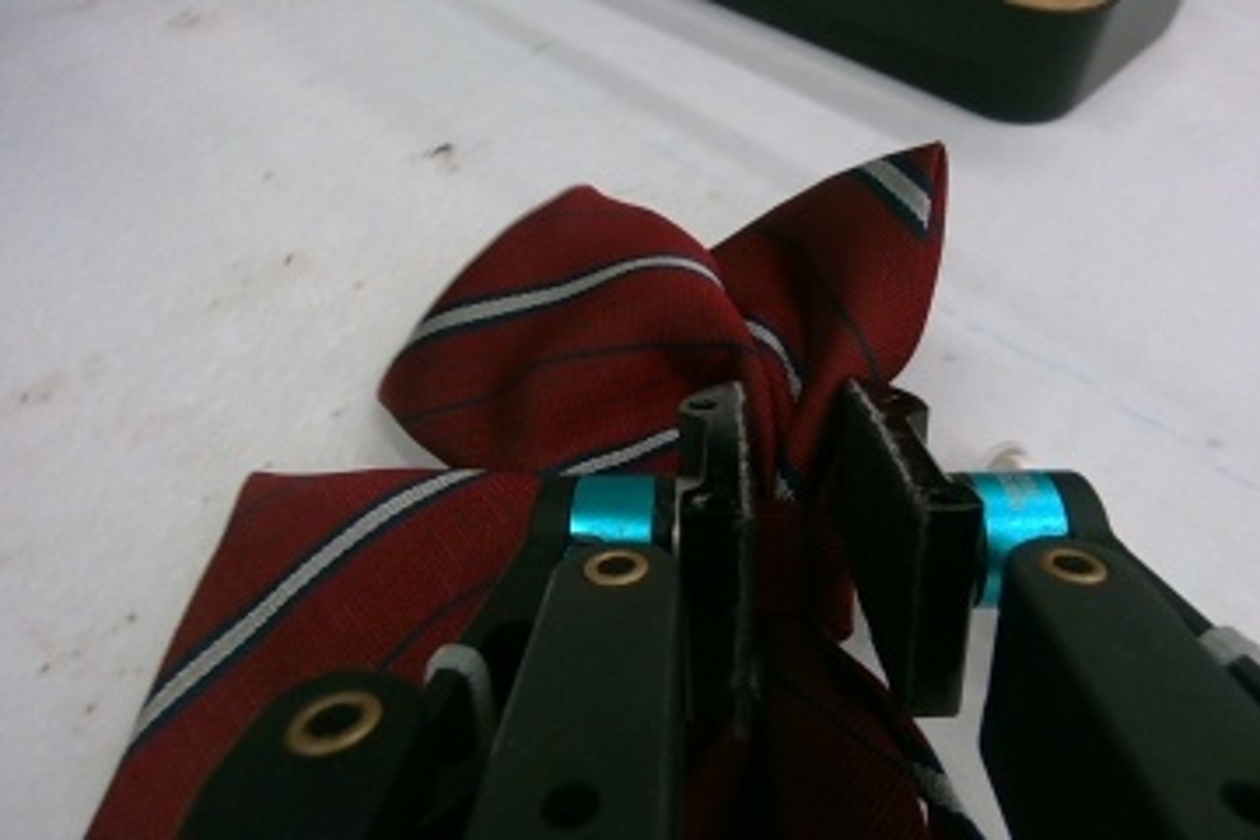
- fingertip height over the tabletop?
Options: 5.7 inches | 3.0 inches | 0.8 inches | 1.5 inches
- 0.8 inches
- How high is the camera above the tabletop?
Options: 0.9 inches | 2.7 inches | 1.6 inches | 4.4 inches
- 4.4 inches
